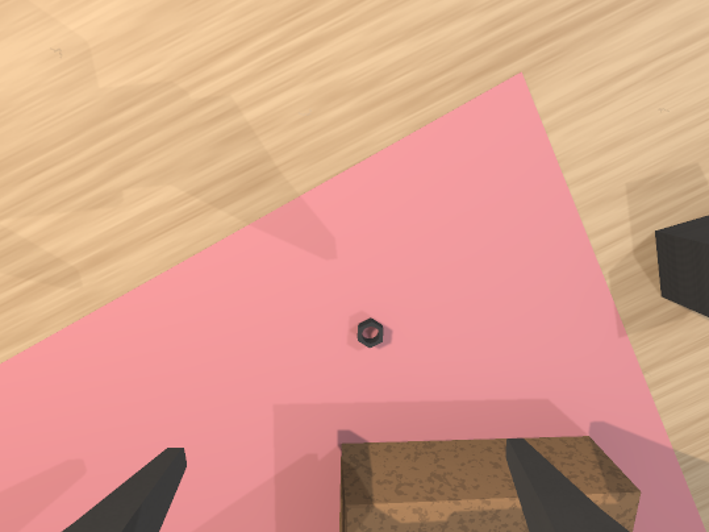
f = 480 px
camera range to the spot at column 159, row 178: 17 cm.
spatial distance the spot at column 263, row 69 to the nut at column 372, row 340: 11 cm.
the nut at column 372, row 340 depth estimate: 19 cm.
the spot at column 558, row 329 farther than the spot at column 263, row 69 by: 3 cm.
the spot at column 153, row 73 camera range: 16 cm.
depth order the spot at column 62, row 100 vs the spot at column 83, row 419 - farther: The spot at column 83, row 419.
